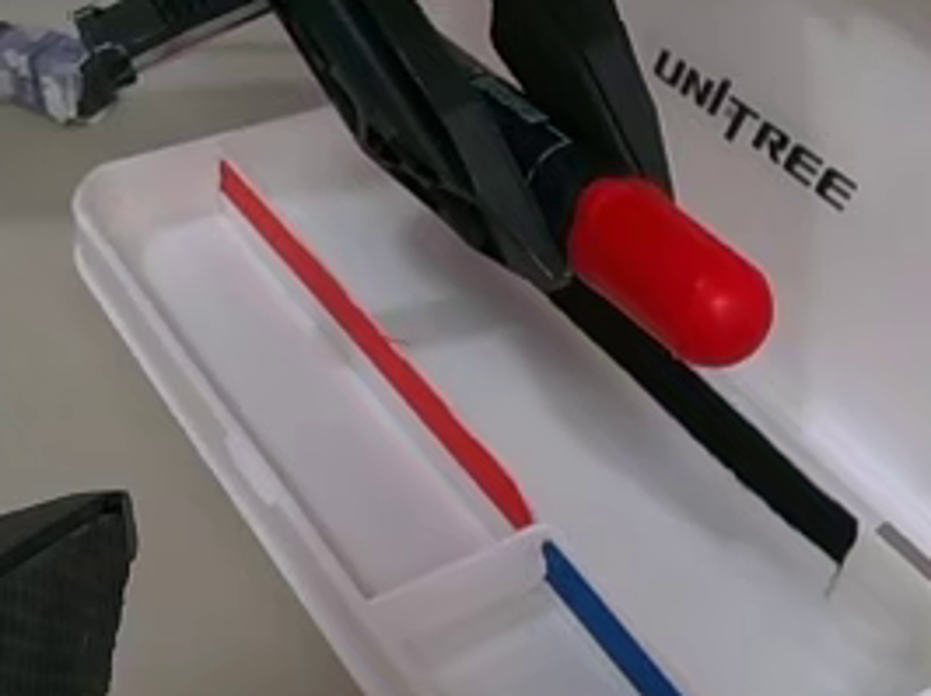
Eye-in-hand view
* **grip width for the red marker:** 16 mm
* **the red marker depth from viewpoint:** 196 mm
